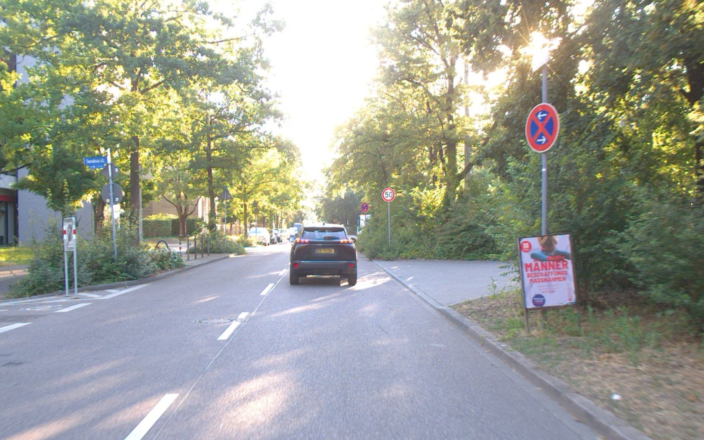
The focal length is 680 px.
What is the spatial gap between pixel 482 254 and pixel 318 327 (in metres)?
17.6

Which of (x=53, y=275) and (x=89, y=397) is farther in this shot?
(x=53, y=275)

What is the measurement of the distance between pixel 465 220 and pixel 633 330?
68.0 feet

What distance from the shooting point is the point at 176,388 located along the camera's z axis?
21.9ft

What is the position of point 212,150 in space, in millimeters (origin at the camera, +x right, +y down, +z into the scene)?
(-7802, -3721, 38232)

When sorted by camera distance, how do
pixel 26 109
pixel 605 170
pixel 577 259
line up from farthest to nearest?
1. pixel 26 109
2. pixel 605 170
3. pixel 577 259

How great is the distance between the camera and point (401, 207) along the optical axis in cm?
3728

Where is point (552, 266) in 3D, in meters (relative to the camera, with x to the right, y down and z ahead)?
(2.53, 0.56, 8.64)

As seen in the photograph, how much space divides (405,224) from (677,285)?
25.7m

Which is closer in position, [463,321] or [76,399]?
[76,399]

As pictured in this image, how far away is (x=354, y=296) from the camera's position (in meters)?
15.0

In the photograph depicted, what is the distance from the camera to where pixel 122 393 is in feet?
21.4

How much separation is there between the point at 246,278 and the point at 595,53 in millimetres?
12327

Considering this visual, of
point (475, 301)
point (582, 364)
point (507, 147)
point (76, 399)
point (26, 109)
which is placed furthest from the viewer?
point (26, 109)

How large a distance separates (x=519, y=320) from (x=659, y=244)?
2.57 meters

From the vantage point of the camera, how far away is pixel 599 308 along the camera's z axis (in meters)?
9.98

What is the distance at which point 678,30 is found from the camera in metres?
7.00

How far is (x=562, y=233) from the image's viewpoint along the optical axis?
10049 mm

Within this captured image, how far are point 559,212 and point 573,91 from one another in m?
3.82

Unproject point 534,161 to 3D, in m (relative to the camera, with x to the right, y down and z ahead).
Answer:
(2.68, -0.82, 10.08)

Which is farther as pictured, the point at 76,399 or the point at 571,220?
the point at 571,220

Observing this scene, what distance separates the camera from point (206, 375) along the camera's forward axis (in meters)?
7.18

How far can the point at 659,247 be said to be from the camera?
7537 millimetres
